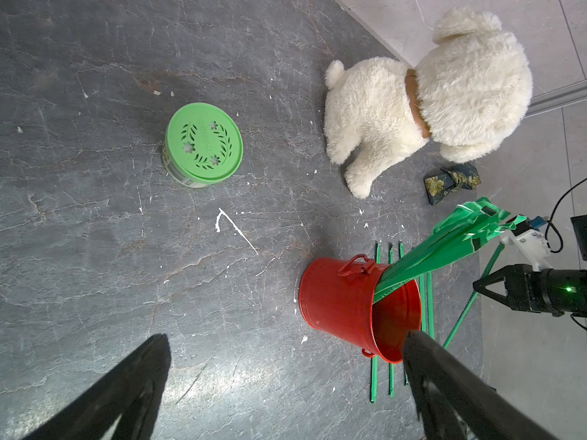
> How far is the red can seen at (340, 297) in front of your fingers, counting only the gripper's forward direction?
I'd say 13.6 cm.
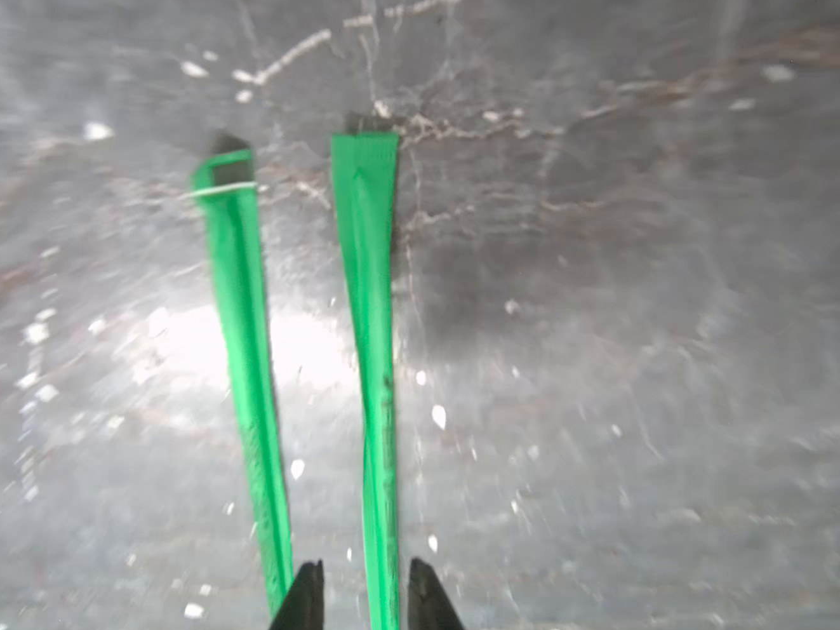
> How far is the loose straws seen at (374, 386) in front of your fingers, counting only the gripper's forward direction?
I'd say 4.3 cm.
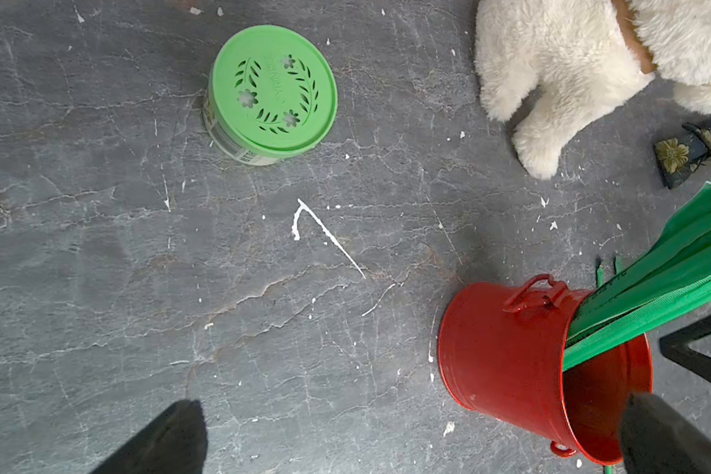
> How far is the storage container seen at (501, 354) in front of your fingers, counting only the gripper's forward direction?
I'd say 13.8 cm.
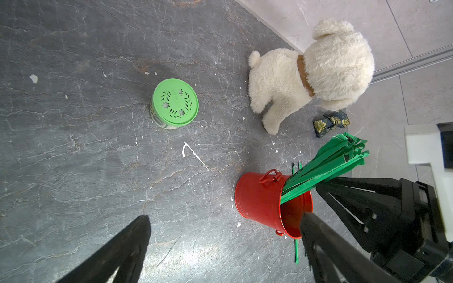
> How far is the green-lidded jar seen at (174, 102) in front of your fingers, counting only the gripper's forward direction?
I'd say 16.6 cm.
